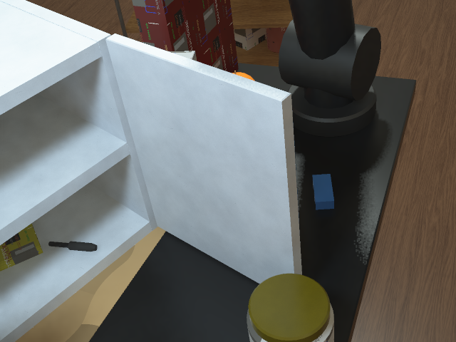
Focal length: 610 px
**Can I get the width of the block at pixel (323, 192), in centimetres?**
2.5 centimeters

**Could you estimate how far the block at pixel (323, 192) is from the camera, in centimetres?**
82.2 centimeters or so.

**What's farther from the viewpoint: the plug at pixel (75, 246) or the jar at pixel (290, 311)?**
The plug, I'd say.

